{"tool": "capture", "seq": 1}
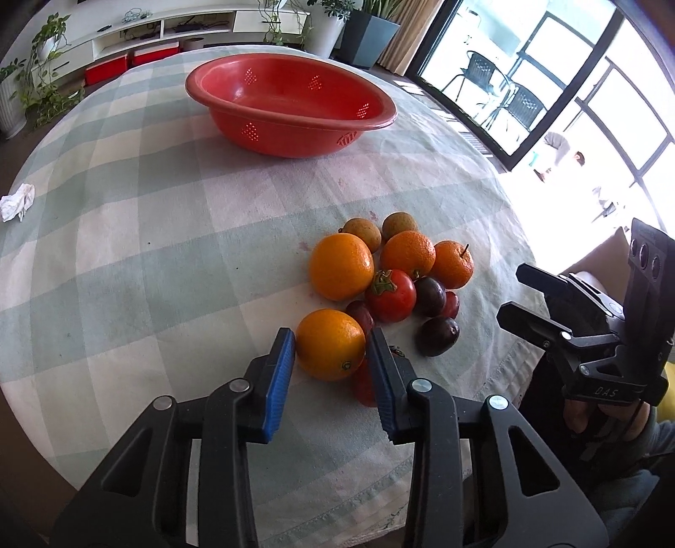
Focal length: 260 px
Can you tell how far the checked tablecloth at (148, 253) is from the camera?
approximately 5.7 inches
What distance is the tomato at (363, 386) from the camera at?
approximately 5.0 inches
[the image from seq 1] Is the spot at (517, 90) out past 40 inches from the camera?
yes
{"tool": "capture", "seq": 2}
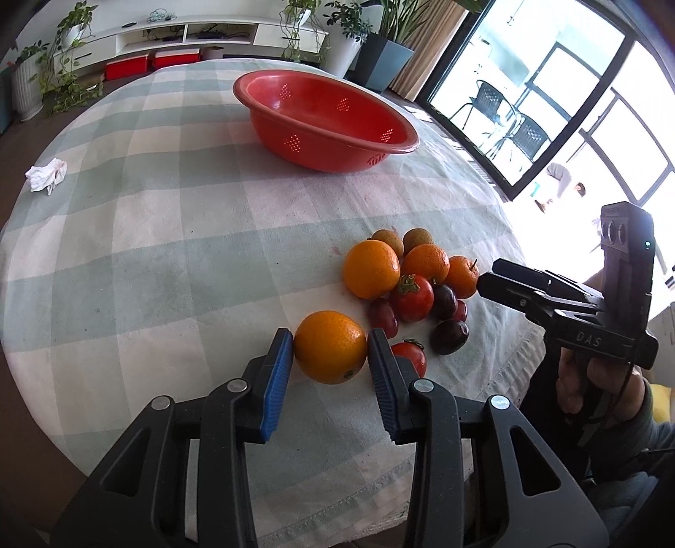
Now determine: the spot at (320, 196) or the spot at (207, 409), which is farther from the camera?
the spot at (320, 196)
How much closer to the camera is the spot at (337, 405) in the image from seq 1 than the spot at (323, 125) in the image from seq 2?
6.6 inches
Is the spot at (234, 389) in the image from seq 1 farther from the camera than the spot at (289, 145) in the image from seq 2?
no
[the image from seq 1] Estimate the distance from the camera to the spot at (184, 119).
approximately 8.4 inches
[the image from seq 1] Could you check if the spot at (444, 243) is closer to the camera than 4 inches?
no
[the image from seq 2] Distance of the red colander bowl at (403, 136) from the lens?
approximately 9.9 inches
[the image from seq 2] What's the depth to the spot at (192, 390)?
approximately 4.7 inches
